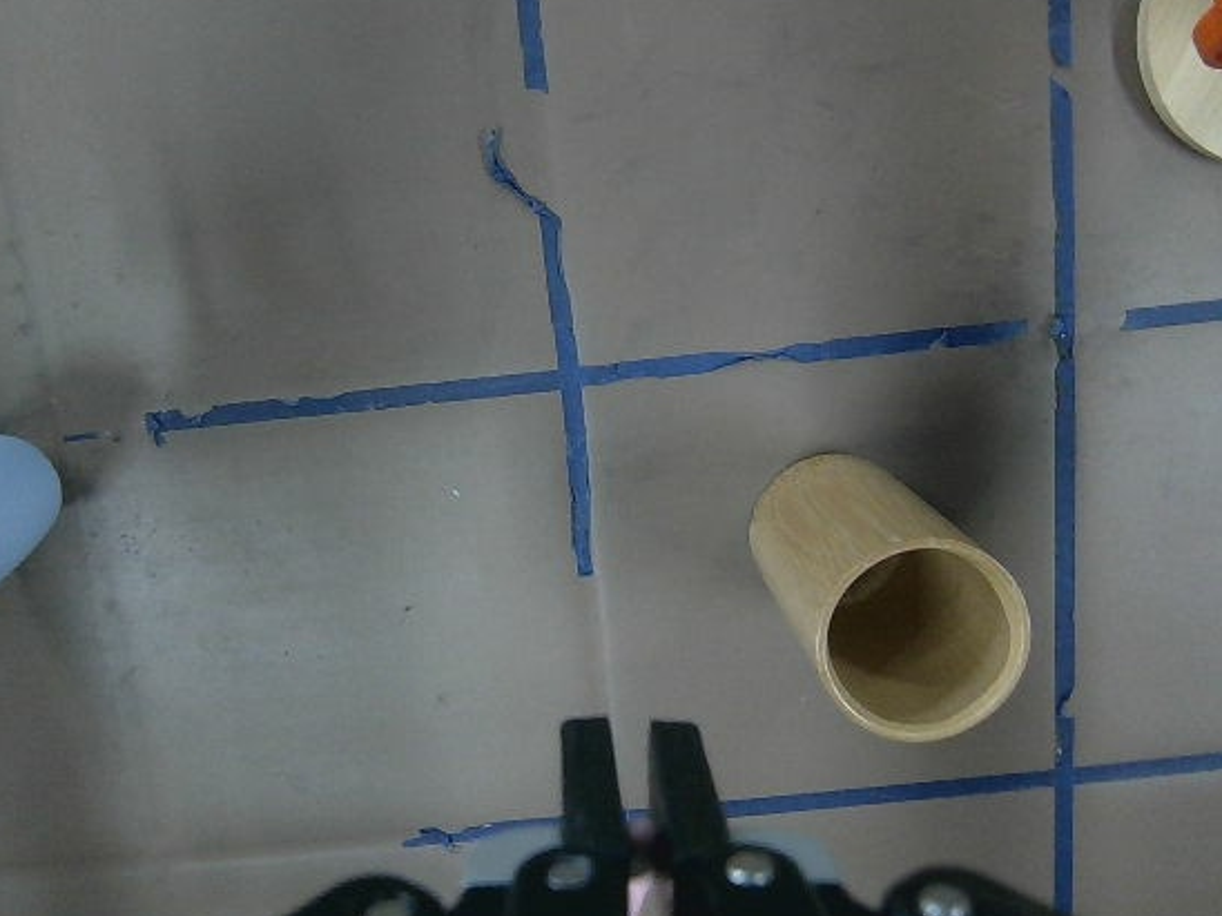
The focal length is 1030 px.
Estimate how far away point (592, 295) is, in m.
0.491
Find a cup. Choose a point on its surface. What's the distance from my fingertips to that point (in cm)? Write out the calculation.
Where the fingertips would meet: at (631, 792), depth ~ 16.0 cm
Cup: at (908, 618), depth ~ 47.8 cm
Ahead = object depth - fingertip depth = 47.8 - 16.0 = 31.8 cm
Right of the fingertips ~ 15.0 cm
Down from the fingertips ~ 3.9 cm
Distance = sqrt(ahead**2 + right**2 + down**2) = sqrt(31.8**2 + 15.0**2 + 3.9**2) = 35.4 cm
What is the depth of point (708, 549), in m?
0.517
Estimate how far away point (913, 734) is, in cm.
39.9
